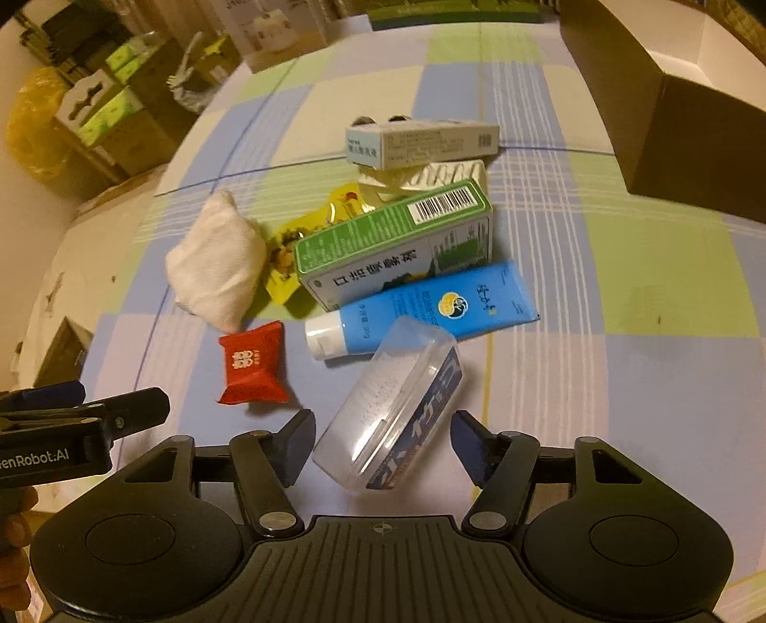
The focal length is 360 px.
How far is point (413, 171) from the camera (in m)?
0.22
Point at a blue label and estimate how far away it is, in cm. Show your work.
Position in the image: (428, 417)
Edge pixels: (379, 488), (458, 361)
Size in pixels = sqrt((458 - 379)**2 + (488 - 361)**2) = 150 px
True size ~ 7.3 cm
Depth = focal length * true size / size in pixels = 360 * 7.3 / 150 = 17.5 cm
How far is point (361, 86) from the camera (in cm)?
35.7
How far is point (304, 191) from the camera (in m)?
0.30
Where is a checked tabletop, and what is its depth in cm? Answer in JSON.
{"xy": [623, 384], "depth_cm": 17.7}
